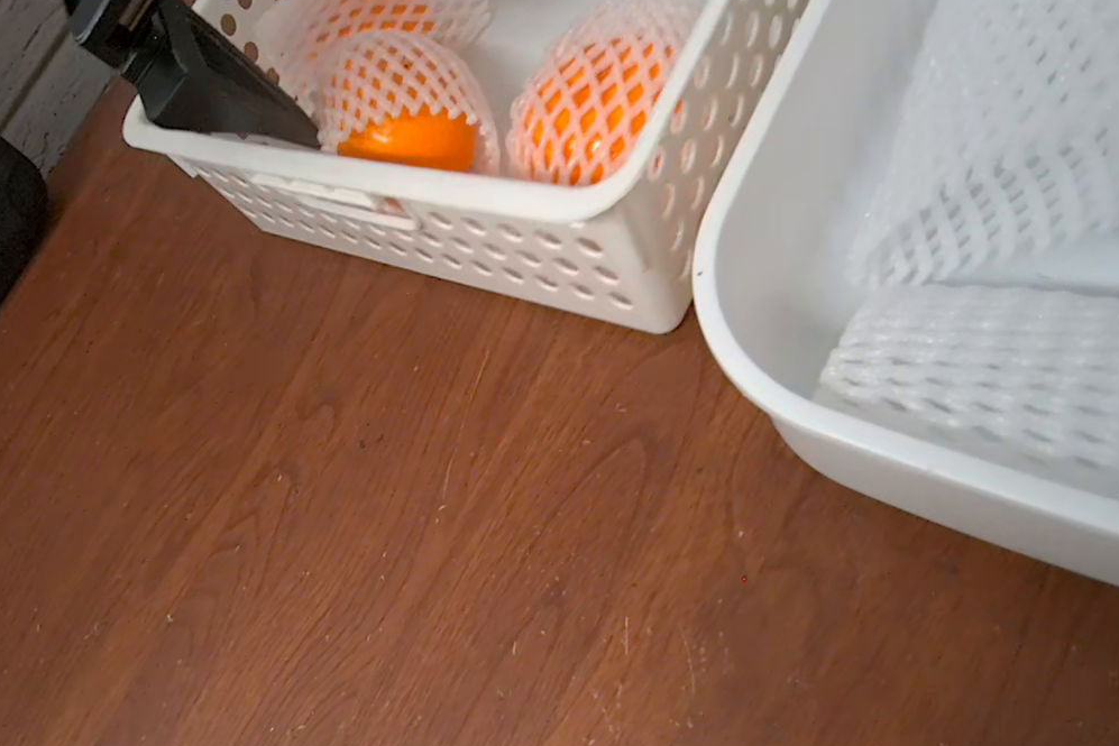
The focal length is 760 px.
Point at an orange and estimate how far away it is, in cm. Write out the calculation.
Location: (432, 141)
Edge pixels: (362, 131), (476, 146)
Span in the image = sqrt((476 - 362)^2 + (146 - 131)^2) = 115 px
True span ≈ 4.3 cm
Depth = focal length * true span / span in the image = 760 * 4.3 / 115 = 28.4 cm
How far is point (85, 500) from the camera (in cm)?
38.2
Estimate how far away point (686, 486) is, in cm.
23.9
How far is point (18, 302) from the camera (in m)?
0.485
